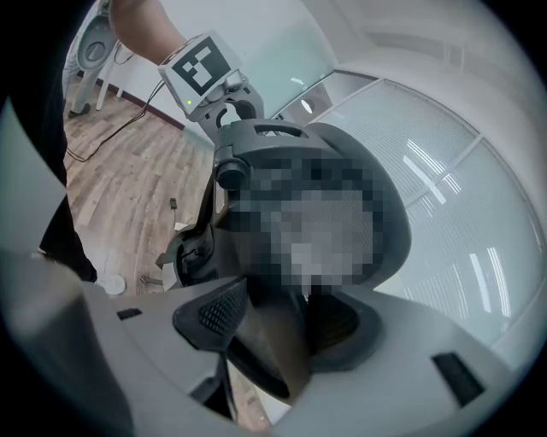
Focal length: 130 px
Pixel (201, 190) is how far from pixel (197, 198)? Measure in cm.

13.1 centimeters

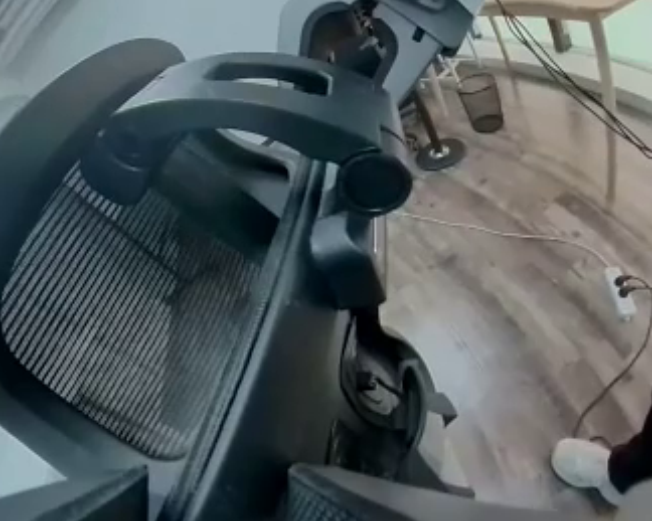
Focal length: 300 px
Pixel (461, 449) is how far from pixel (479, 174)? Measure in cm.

119.2 centimeters

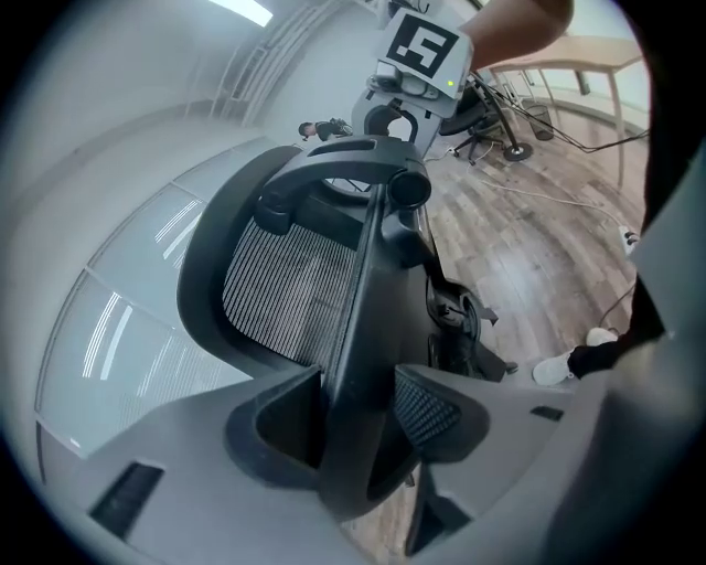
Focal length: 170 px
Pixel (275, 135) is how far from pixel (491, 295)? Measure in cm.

377.3 centimeters

